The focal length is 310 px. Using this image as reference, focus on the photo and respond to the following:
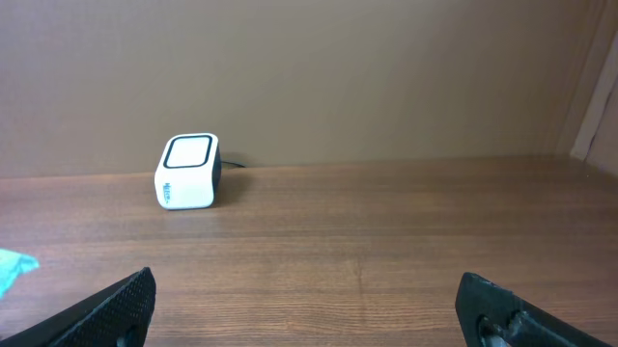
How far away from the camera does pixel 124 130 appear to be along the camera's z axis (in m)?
0.603

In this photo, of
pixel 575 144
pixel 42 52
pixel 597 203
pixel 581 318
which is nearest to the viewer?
pixel 581 318

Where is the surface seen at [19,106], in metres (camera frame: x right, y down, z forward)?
(-0.535, -0.123, 0.579)

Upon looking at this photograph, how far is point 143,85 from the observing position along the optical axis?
566 millimetres

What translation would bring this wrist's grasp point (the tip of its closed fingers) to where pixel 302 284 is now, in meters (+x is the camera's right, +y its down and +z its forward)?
(-0.004, 0.089, 0.248)

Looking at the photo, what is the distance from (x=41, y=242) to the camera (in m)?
0.432

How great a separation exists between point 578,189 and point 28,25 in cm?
94.7

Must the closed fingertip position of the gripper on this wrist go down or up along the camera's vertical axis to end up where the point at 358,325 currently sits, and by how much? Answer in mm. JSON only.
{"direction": "down", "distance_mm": 109}

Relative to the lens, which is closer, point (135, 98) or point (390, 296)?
point (390, 296)

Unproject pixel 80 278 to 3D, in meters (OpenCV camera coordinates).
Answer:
(-0.266, 0.125, 0.365)

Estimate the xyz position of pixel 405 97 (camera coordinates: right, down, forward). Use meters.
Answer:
(0.184, -0.139, 0.582)

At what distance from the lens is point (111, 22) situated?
1.709 feet

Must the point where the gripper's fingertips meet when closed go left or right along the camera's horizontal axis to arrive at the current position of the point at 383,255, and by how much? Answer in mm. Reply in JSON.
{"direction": "right", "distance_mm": 94}

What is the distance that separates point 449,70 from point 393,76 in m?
0.101

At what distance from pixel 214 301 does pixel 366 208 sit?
25.3 centimetres

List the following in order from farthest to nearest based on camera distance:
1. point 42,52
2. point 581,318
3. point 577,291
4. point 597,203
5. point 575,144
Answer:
1. point 575,144
2. point 42,52
3. point 597,203
4. point 577,291
5. point 581,318

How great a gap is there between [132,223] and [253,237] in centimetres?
19.5

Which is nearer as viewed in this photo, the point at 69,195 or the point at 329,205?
the point at 329,205

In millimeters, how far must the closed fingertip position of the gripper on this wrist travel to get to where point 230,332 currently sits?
239

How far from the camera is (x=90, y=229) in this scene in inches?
17.97

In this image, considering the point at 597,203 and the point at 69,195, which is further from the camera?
the point at 69,195

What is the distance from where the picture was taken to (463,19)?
52.6 centimetres

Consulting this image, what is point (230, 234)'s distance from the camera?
432 mm

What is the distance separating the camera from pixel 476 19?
1.727ft

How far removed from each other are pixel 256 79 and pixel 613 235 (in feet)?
1.860

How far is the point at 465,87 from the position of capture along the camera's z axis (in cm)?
57.5

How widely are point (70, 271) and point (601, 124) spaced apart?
876mm
